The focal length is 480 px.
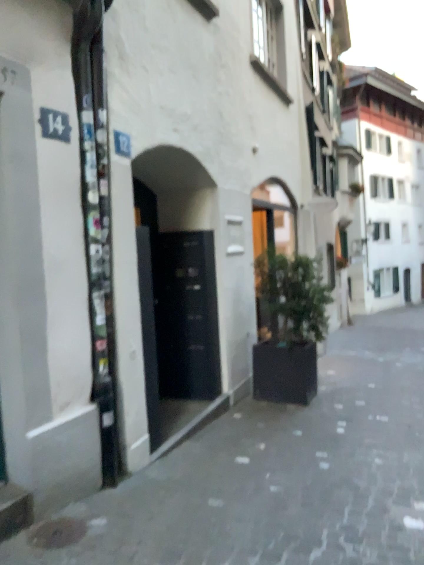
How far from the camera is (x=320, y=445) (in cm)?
381

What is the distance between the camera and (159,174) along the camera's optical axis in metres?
4.52

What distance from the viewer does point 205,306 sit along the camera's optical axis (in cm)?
477

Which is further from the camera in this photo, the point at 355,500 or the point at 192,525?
the point at 355,500

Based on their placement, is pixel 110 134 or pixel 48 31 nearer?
pixel 48 31

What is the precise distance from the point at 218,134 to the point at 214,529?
3.61 meters

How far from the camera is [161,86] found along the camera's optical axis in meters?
3.75

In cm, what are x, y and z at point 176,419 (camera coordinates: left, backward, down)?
(30, -423, 127)

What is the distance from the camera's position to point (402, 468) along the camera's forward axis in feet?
11.0

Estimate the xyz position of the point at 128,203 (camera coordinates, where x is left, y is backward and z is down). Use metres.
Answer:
(0.56, -3.20, -0.49)

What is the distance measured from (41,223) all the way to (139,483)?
1.74m

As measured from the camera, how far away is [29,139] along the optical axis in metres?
2.46

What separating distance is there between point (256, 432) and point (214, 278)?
5.05 feet

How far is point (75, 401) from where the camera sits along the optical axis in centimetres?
279

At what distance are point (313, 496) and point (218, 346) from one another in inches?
83.8

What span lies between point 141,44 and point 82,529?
315cm

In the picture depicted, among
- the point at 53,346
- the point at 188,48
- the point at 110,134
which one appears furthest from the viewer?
the point at 188,48

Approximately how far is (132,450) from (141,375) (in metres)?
0.51

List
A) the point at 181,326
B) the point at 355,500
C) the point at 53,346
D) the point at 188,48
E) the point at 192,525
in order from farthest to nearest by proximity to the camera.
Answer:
the point at 181,326
the point at 188,48
the point at 355,500
the point at 53,346
the point at 192,525

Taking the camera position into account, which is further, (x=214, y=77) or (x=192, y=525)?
(x=214, y=77)

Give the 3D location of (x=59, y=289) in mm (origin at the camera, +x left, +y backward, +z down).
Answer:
(856, -2699, 72)

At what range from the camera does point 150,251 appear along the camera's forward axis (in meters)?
4.84

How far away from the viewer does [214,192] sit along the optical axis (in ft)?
15.7
